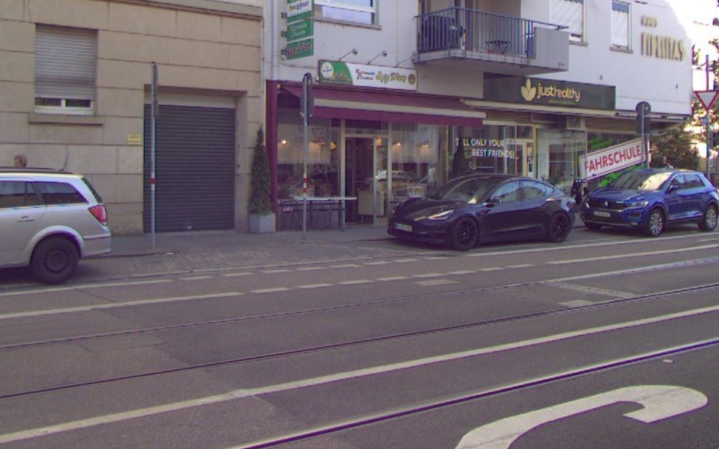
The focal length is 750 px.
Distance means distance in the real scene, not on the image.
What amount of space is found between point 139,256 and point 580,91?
15972 millimetres

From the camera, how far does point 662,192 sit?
1891 cm

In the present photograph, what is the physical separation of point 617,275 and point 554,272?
77cm

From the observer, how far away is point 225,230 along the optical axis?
15245 millimetres

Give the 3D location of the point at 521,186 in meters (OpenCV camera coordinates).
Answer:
(3.55, -0.84, 16.99)

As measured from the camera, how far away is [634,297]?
8595 mm

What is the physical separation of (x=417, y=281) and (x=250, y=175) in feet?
24.6

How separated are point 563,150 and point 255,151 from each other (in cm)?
1338

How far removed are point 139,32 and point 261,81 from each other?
301 cm

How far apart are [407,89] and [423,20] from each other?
181 centimetres

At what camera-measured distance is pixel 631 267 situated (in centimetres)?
1117

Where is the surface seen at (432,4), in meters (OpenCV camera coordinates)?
(2.03, -5.95, 20.87)

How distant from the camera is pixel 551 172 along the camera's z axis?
25.7 meters

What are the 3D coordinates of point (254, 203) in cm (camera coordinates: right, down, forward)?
(-230, -43, 1612)

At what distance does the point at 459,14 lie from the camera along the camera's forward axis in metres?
22.0

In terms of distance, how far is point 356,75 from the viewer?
17955 millimetres

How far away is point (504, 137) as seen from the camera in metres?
22.7

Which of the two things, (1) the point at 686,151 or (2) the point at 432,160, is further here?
(1) the point at 686,151

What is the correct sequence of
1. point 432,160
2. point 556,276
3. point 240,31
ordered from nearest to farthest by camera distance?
point 556,276, point 240,31, point 432,160

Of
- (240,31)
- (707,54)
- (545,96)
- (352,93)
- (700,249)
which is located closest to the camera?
(700,249)

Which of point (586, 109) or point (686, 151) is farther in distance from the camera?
point (686, 151)

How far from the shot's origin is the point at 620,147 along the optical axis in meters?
27.5

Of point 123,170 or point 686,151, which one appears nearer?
point 123,170
